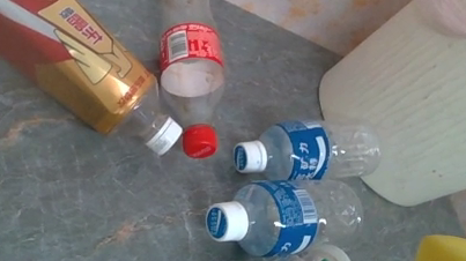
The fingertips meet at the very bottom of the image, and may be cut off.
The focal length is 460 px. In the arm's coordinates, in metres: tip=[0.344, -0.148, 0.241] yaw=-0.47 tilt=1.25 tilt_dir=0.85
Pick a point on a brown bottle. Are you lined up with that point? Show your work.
Brown bottle: at (66, 65)
Going straight down, the gripper lands: below the picture
Error right in the picture ≈ 0.013 m
Error up in the picture ≈ 0.197 m
Picture right, in the arm's axes = (cos(yaw), sin(yaw)) = (cos(-0.47), sin(-0.47)) = (0.892, -0.453)
Picture up, in the arm's axes = (-sin(yaw), cos(yaw)) = (0.453, 0.892)
Move = error right × picture right + error up × picture up = 0.013 × (0.892, -0.453) + 0.197 × (0.453, 0.892) = (0.101, 0.170) m
Target = tip + move = (0.344, -0.148) + (0.101, 0.170) = (0.445, 0.022) m
Length of the move = √(0.101² + 0.170²) = 0.198 m
Lined up (within 0.02 m)? 0.198 ≥ 0.02, so no
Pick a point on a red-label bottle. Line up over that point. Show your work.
Red-label bottle: at (190, 47)
Going straight down, the gripper lands: below the picture
Error right in the picture ≈ 0.120 m
Error up in the picture ≈ 0.273 m
Picture right, in the arm's axes = (cos(yaw), sin(yaw)) = (cos(-0.47), sin(-0.47)) = (0.892, -0.453)
Picture up, in the arm's axes = (-sin(yaw), cos(yaw)) = (0.453, 0.892)
Move = error right × picture right + error up × picture up = 0.120 × (0.892, -0.453) + 0.273 × (0.453, 0.892) = (0.231, 0.189) m
Target = tip + move = (0.344, -0.148) + (0.231, 0.189) = (0.575, 0.041) m
Length of the move = √(0.231² + 0.189²) = 0.298 m
Lined up already (within 0.02 m)? 0.298 ≥ 0.02, so no
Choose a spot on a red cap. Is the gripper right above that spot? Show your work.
Red cap: at (200, 143)
Going straight down, the gripper lands: below the picture
Error right in the picture ≈ 0.142 m
Error up in the picture ≈ 0.183 m
Picture right, in the arm's axes = (cos(yaw), sin(yaw)) = (cos(-0.47), sin(-0.47)) = (0.892, -0.453)
Picture up, in the arm's axes = (-sin(yaw), cos(yaw)) = (0.453, 0.892)
Move = error right × picture right + error up × picture up = 0.142 × (0.892, -0.453) + 0.183 × (0.453, 0.892) = (0.210, 0.099) m
Target = tip + move = (0.344, -0.148) + (0.210, 0.099) = (0.554, -0.049) m
Length of the move = √(0.210² + 0.099²) = 0.232 m
Lined up (within 0.02 m)? 0.232 ≥ 0.02, so no
